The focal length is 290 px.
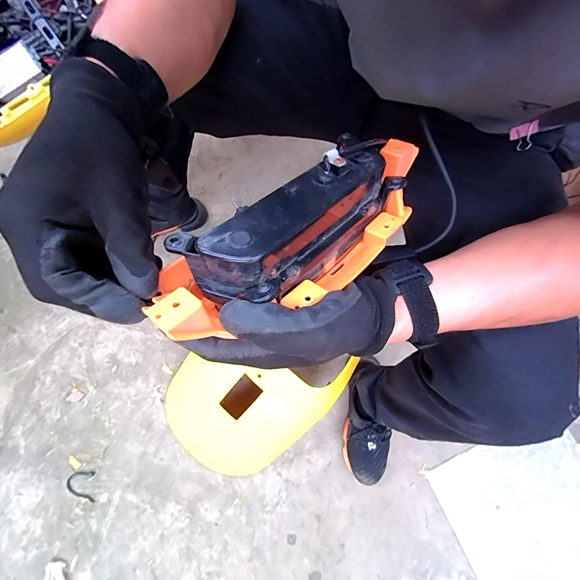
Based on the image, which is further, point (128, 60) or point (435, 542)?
point (435, 542)

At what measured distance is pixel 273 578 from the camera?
2.103 ft

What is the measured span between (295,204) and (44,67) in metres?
0.738

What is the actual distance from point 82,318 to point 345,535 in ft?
2.656

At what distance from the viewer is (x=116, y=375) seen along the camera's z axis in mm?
704

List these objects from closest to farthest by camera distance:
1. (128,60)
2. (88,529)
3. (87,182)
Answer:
(87,182), (128,60), (88,529)

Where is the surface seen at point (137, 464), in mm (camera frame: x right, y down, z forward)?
(-353, 404, 671)

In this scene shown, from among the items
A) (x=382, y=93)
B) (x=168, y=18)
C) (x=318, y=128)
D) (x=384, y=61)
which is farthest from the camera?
(x=318, y=128)

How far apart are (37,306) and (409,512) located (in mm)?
1026

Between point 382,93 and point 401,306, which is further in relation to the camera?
point 382,93

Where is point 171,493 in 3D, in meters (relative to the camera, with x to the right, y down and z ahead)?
(-0.271, 0.465, 0.665)

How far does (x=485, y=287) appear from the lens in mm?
216

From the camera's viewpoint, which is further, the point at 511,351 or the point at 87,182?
the point at 511,351

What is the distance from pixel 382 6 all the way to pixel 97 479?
935mm

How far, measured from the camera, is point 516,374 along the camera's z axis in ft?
0.802

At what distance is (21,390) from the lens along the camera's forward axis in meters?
0.692

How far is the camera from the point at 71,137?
0.544 feet

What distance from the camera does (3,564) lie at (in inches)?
24.60

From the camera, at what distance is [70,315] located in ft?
2.401

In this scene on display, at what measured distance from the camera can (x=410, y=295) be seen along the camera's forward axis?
217mm

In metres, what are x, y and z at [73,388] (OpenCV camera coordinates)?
(-0.520, 0.236, 0.697)

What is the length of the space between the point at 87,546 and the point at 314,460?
0.531m

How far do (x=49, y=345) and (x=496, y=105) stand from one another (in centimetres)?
94.2
